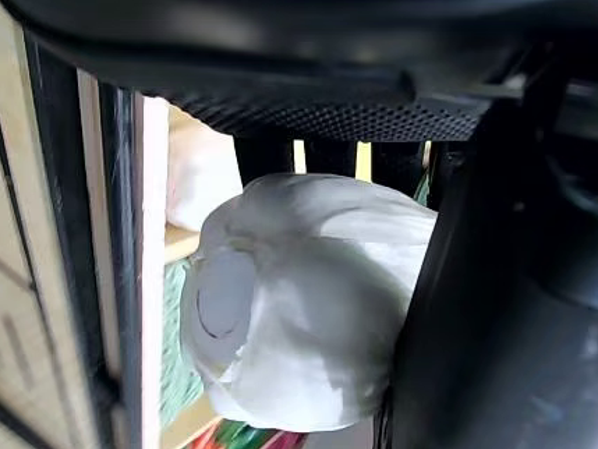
### How far does the point at (x=432, y=339) sit from the point at (x=570, y=17)? Answer in centimeters.
about 4.5 cm

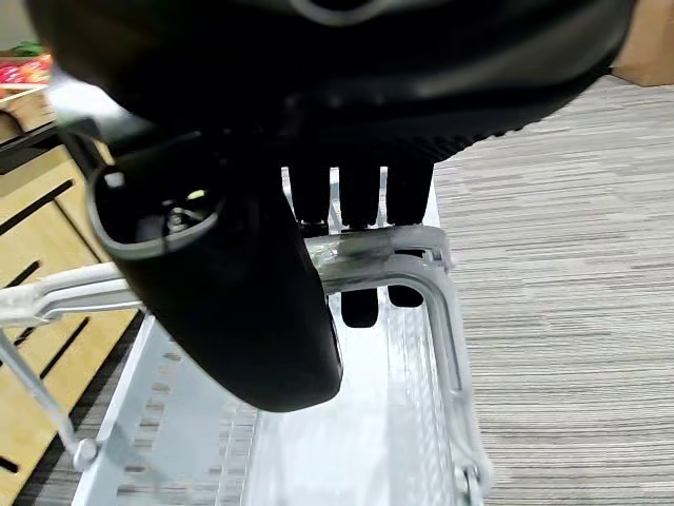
### How far does the point at (x=565, y=237) sit from the point at (x=358, y=444)? Answer in centimeters.
about 97.7 cm

